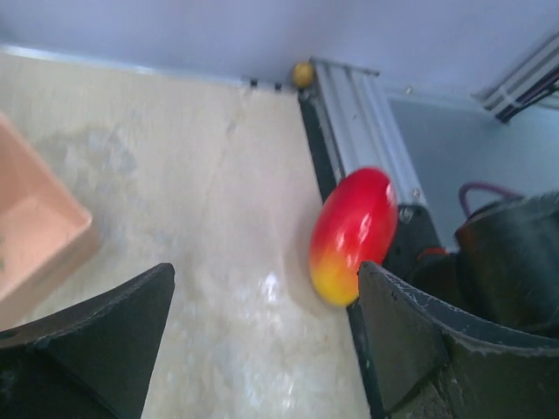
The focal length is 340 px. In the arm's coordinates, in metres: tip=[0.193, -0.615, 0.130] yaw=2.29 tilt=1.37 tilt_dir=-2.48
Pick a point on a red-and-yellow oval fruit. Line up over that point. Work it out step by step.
Red-and-yellow oval fruit: pixel (354, 231)
Where the gripper would land: (221, 324)
Offset right in the image ≈ 0.083 m
Offset up in the image ≈ 0.059 m
Image right, in the arm's axes = (cos(yaw), sin(yaw)) = (cos(2.29), sin(2.29)) = (-0.659, 0.752)
Image up, in the arm's axes = (-sin(yaw), cos(yaw)) = (-0.752, -0.659)
Move = offset right × image right + offset up × image up = 0.083 × (-0.659, 0.752) + 0.059 × (-0.752, -0.659) = (-0.099, 0.024) m
New position = tip + move = (0.193, -0.615) + (-0.099, 0.024) = (0.094, -0.591) m
Distance to move = √((-0.099)² + 0.024²) = 0.102 m
Lined up before the move (within 0.02 m)? 0.102 ≥ 0.02, so no
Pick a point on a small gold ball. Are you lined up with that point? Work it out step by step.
Small gold ball: pixel (303, 72)
Where the gripper would land: (221, 324)
Offset right in the image ≈ 0.069 m
Offset up in the image ≈ 0.292 m
Image right, in the arm's axes = (cos(yaw), sin(yaw)) = (cos(2.29), sin(2.29)) = (-0.659, 0.752)
Image up, in the arm's axes = (-sin(yaw), cos(yaw)) = (-0.752, -0.659)
Move = offset right × image right + offset up × image up = 0.069 × (-0.659, 0.752) + 0.292 × (-0.752, -0.659) = (-0.265, -0.141) m
New position = tip + move = (0.193, -0.615) + (-0.265, -0.141) = (-0.072, -0.756) m
Distance to move = √((-0.265)² + (-0.141)²) = 0.300 m
Lined up (within 0.02 m)? 0.300 ≥ 0.02, so no
